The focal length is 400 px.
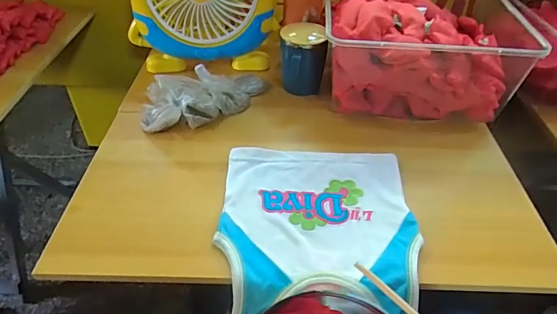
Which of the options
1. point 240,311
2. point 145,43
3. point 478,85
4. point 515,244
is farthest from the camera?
point 145,43

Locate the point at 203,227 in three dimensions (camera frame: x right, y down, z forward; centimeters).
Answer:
(-9.1, 8.6, 48.6)

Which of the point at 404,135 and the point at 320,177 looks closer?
the point at 320,177

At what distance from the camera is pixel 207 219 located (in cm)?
49.5

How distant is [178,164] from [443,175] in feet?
1.28

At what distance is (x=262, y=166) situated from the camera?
0.55 metres

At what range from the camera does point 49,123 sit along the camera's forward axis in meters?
1.40

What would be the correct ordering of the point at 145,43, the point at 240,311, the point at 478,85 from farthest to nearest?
the point at 145,43, the point at 478,85, the point at 240,311

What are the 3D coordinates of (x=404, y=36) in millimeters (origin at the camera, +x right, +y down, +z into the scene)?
(182, -174, 580)

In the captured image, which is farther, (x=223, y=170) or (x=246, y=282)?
(x=223, y=170)

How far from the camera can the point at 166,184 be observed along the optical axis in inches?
20.78

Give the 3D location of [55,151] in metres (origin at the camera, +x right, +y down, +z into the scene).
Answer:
(-0.708, -0.018, 1.274)

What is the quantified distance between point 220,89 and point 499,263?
1.525 ft

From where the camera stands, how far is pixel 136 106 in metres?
0.68

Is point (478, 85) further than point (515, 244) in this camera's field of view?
Yes

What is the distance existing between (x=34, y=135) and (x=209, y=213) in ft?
3.74

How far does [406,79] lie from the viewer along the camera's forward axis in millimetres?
580

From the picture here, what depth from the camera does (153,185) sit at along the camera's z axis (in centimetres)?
52.3

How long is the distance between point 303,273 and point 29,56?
0.65 m

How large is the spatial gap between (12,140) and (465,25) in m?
1.39

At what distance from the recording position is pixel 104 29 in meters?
0.96

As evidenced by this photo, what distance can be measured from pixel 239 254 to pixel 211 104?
0.26 m

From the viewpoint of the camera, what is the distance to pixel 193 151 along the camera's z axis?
581mm
